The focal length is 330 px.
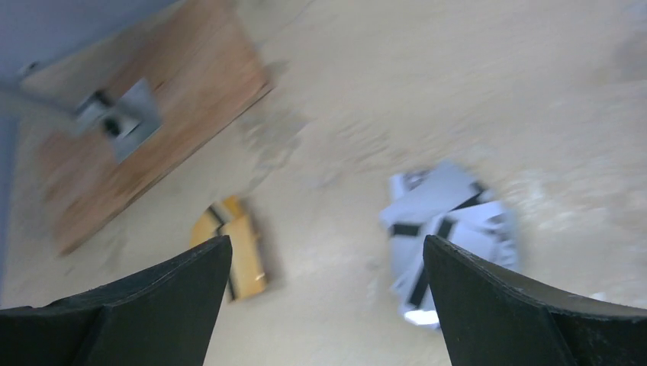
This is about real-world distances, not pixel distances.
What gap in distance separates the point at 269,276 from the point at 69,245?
0.356 metres

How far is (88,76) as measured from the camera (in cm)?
56.7

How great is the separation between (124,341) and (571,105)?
1.196 ft

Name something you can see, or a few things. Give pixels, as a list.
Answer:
- gold-orange fan (236, 252)

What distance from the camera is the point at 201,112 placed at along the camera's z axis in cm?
44.9

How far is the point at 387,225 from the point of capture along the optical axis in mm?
314

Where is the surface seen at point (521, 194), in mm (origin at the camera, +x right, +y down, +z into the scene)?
(175, 7, 301)

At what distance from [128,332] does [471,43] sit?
1.231 feet

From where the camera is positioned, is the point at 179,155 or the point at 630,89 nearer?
the point at 630,89

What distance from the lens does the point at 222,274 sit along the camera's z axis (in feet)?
0.440

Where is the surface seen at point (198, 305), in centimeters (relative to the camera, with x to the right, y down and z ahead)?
(-4.4, 3.9, 11.0)

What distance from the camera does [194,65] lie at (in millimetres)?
469

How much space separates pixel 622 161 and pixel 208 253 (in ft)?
1.099

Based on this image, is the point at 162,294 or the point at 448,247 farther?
the point at 448,247

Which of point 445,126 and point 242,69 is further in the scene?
point 242,69

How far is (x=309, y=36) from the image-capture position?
0.417 meters

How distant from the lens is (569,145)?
0.293 m

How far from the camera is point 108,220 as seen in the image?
497 mm
